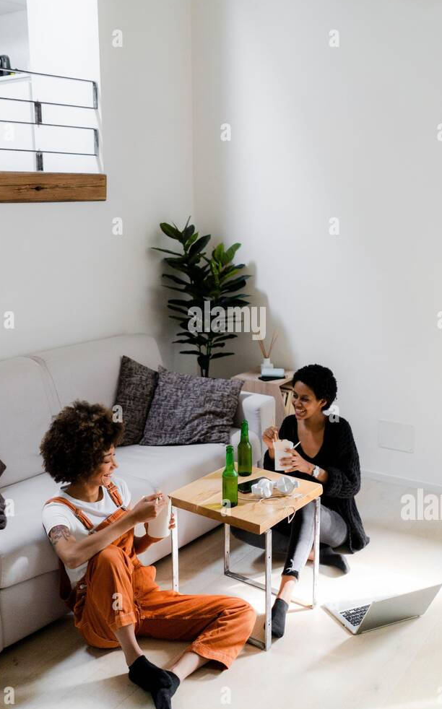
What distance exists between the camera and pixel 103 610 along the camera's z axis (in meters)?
2.32

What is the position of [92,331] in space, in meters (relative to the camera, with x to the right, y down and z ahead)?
(-0.67, -0.12, 3.81)

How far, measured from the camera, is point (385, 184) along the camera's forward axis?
3.69 metres

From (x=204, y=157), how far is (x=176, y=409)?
170 centimetres

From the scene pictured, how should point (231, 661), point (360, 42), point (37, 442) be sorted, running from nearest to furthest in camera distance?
point (231, 661)
point (37, 442)
point (360, 42)

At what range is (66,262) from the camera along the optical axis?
3598 mm

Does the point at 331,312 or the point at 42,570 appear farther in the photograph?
the point at 331,312

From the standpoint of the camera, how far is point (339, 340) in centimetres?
399

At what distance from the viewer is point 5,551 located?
2359 millimetres

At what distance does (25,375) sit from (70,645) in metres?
1.16

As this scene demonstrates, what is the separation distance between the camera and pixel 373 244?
3779mm

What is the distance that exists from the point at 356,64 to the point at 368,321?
1.31 meters

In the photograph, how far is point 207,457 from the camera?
127 inches

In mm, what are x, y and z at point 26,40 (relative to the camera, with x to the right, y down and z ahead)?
(-1227, -1979, 4600)

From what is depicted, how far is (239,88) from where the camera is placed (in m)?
4.12

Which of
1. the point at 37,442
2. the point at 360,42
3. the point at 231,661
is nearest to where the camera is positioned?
the point at 231,661

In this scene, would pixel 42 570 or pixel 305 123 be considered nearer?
pixel 42 570

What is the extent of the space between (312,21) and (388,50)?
48 cm

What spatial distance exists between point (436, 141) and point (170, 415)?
6.04ft

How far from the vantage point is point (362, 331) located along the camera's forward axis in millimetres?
3894

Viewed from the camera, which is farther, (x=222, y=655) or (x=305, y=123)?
(x=305, y=123)

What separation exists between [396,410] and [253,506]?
5.15ft

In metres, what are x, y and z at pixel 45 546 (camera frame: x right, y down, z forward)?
(-0.60, 0.65, 2.48)
